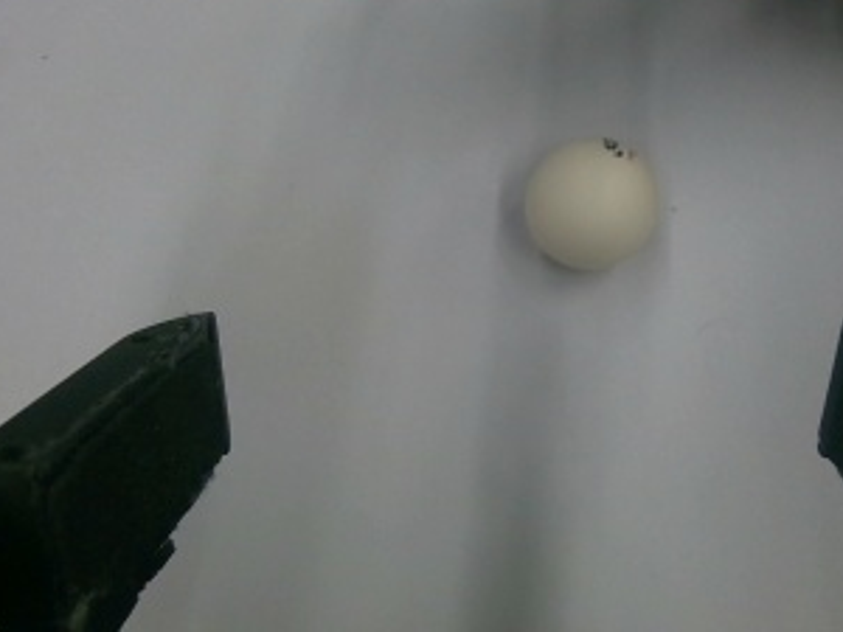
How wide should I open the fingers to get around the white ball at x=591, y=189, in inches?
It measures about 1.5 in.
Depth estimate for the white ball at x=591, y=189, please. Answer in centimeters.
The white ball at x=591, y=189 sits about 17.4 cm away.
